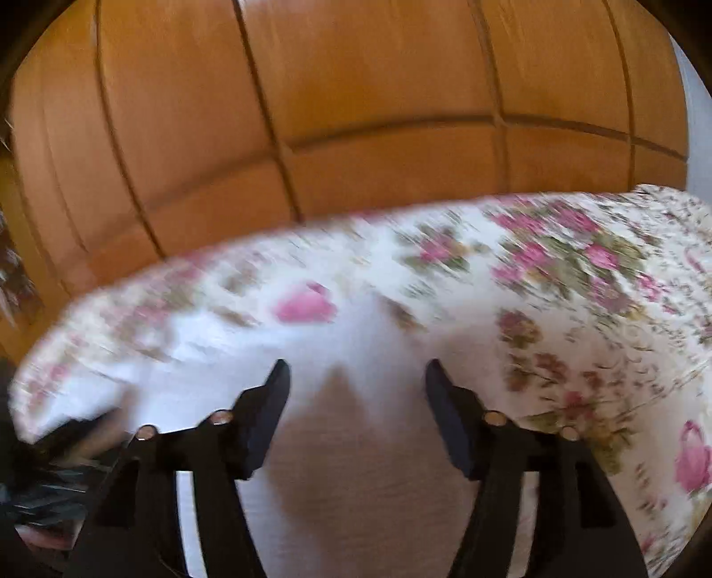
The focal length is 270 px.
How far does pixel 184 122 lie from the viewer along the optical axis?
354 millimetres

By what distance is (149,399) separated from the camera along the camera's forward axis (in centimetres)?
17.2

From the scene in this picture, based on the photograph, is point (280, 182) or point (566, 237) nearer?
point (566, 237)

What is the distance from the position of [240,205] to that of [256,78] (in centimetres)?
24.4

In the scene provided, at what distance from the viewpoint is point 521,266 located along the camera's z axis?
0.754ft

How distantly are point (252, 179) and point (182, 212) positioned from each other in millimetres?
191

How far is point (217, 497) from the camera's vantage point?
4.5cm

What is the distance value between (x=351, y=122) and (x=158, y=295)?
416 millimetres

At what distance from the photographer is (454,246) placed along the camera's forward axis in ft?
0.903

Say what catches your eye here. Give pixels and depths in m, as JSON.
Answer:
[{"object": "white sweater", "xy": [356, 466], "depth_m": 0.122}, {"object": "bedspread", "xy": [578, 288], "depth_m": 0.191}]

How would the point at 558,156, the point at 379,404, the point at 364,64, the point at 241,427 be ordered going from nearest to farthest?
the point at 241,427
the point at 379,404
the point at 364,64
the point at 558,156

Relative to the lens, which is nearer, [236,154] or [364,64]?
[364,64]

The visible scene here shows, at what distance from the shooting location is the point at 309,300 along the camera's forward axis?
0.253 metres

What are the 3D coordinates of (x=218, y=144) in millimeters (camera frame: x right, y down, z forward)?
(-251, -277, 390)

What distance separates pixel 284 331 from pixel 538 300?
0.220m

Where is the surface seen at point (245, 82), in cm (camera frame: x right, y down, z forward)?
(-18.6, -35.9, 32.0)

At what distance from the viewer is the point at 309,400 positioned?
16.2 centimetres

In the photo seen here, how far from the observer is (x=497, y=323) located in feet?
0.606
